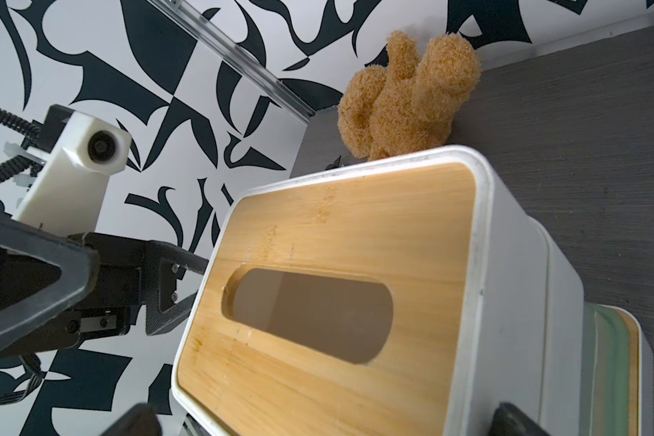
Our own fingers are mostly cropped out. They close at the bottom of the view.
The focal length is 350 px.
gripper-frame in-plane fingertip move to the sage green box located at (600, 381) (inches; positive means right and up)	(6.4, -3.3)
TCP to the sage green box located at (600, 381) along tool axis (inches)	3.3
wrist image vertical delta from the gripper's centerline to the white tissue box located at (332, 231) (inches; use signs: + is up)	0.6
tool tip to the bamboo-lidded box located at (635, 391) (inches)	9.4
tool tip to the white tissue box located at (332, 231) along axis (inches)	3.0
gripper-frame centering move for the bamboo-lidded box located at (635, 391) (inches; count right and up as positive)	(7.7, -4.0)
